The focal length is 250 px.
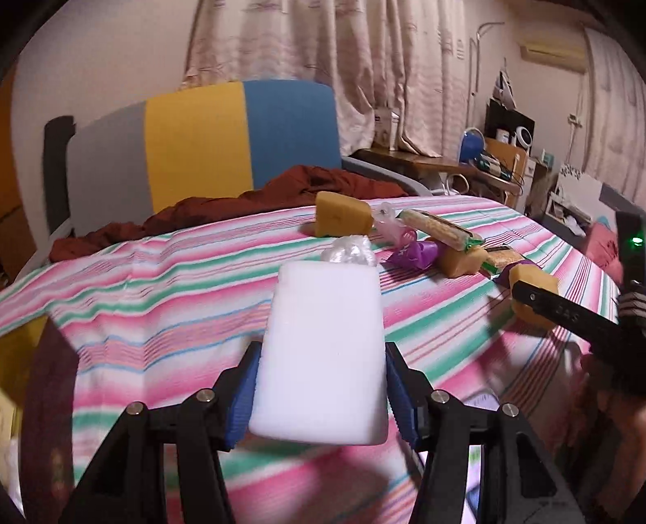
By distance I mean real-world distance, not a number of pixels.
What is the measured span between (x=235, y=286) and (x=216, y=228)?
0.162 metres

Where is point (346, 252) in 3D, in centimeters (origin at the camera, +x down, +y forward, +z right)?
(-1.0, 25.9, 2.4)

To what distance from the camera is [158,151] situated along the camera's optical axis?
672 mm

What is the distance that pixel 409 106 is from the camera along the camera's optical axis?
107.7cm

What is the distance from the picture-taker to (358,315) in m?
0.121

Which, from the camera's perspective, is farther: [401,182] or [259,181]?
[259,181]

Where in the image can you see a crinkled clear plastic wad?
(350,251)

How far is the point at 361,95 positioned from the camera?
1038 millimetres

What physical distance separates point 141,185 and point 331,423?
936 mm

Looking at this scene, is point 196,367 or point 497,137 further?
point 497,137

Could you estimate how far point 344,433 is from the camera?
83 mm

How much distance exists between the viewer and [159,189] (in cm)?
71.5

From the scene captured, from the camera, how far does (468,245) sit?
9.53 inches

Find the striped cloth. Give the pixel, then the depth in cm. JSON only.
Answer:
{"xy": [160, 306], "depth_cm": 20.8}

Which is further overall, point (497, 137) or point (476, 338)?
point (497, 137)

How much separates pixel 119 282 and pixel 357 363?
0.979 ft

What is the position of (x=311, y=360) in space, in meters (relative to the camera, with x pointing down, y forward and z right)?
(0.043, 0.104, -0.005)

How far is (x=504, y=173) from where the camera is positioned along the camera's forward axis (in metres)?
1.326

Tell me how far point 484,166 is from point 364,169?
3.748 ft
